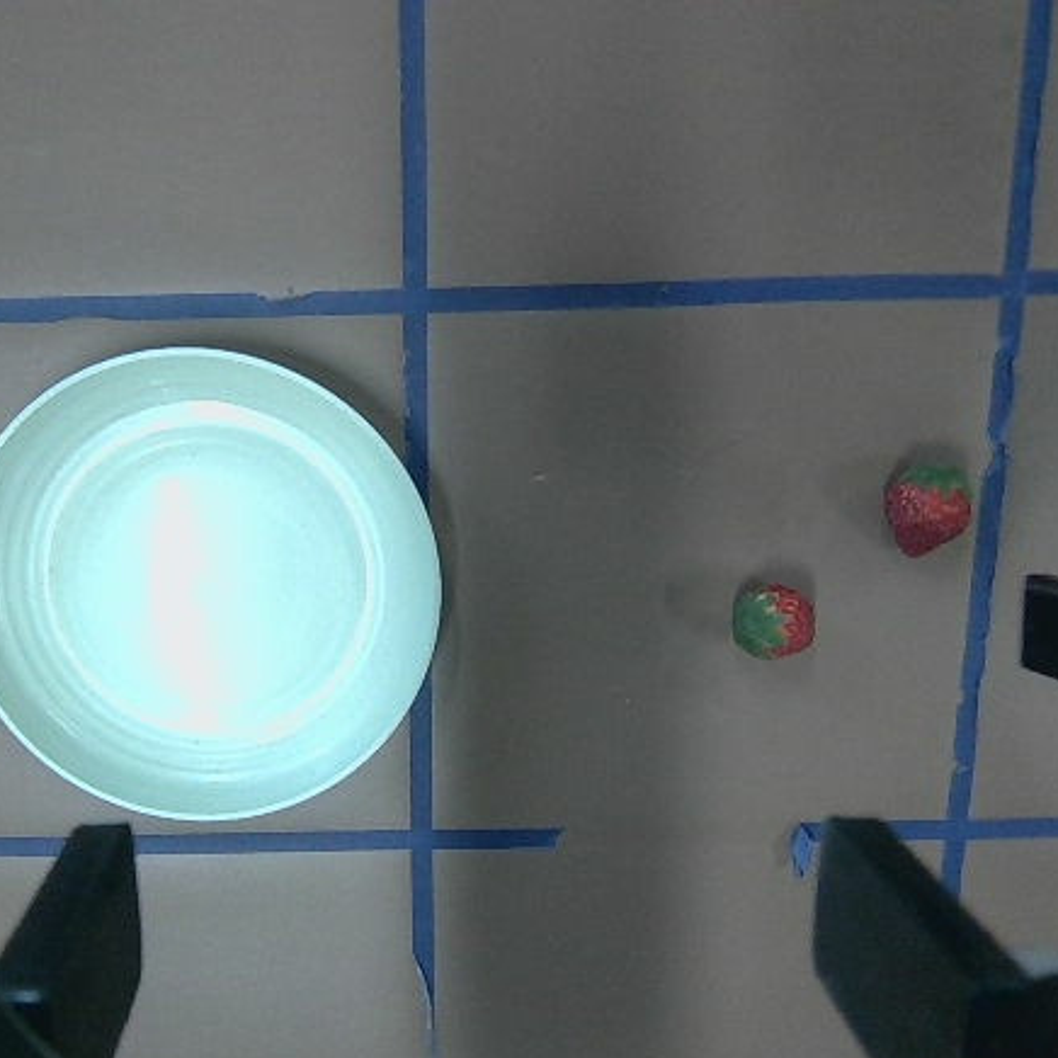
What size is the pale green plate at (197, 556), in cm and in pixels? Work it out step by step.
True size ≈ 19.6 cm
Opposite edges: (24, 412), (367, 755)
Size in pixels = √((367 − 24)² + (755 − 412)²) = 485 px
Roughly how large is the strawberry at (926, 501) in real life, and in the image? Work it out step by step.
True size ≈ 3.4 cm
Opposite edges: (926, 467), (926, 552)
Size in pixels = 552 − 467 = 85 px
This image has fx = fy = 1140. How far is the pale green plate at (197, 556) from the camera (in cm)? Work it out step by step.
Depth = focal length × true size / size in pixels = 1140 × 19.6 / 485 = 46.1 cm
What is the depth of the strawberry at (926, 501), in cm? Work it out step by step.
Depth = focal length × true size / size in pixels = 1140 × 3.4 / 85 = 45.6 cm
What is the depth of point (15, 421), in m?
0.437
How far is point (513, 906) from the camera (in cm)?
51.6
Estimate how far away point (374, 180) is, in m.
0.441
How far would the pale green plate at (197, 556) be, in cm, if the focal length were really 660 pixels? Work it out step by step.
Depth = focal length × true size / size in pixels = 660 × 19.6 / 485 = 26.7 cm
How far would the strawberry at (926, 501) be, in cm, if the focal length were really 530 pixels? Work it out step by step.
Depth = focal length × true size / size in pixels = 530 × 3.4 / 85 = 21.2 cm
